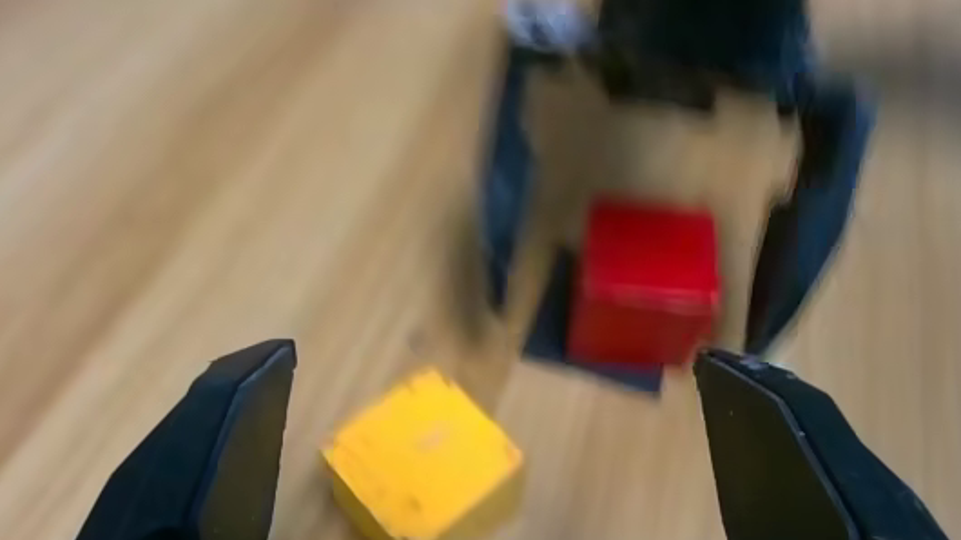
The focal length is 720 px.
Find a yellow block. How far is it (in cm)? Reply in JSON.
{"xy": [427, 473], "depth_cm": 17.7}
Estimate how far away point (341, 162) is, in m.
0.30
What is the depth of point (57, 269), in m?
0.26
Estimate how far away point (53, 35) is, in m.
0.35
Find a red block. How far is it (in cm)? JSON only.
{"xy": [644, 307], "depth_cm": 21.0}
